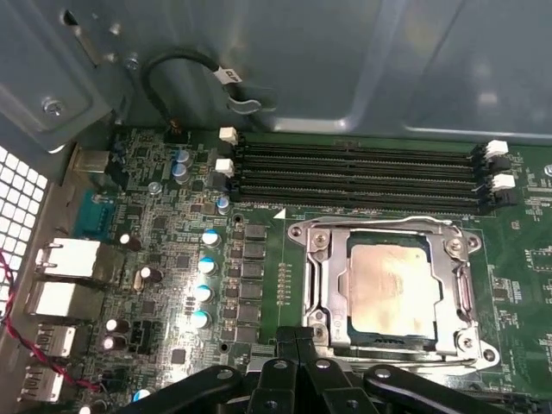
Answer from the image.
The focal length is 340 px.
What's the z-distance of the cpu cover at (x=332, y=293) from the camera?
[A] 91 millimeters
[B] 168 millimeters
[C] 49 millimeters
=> B
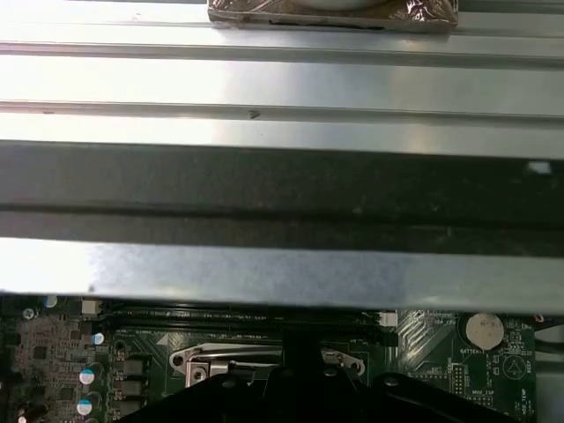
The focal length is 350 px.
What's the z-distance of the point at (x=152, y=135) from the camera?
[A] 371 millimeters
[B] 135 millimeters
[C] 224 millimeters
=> C
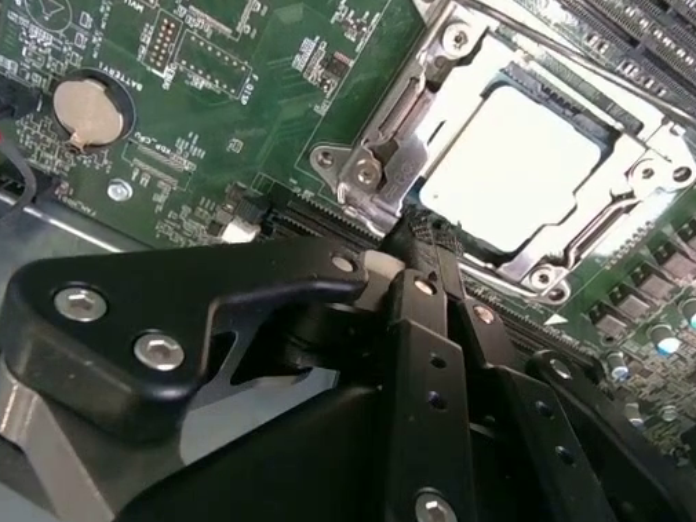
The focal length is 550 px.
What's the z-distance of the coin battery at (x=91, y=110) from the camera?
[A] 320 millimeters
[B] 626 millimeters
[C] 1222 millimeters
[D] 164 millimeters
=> D
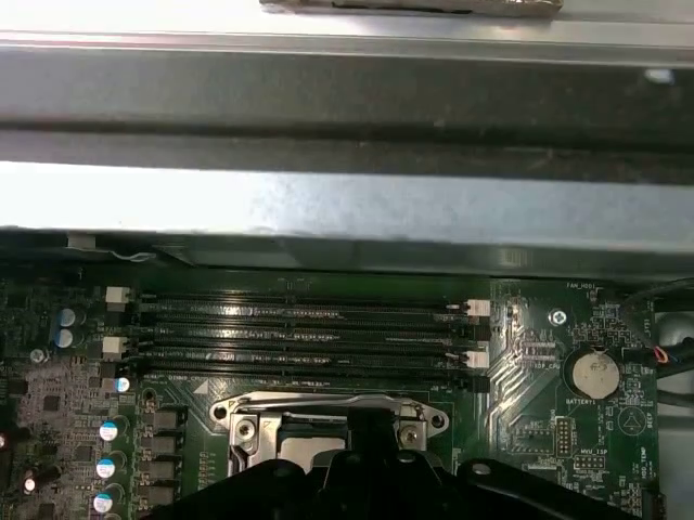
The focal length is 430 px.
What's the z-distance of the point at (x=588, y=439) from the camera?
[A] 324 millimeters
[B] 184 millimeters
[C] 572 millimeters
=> B
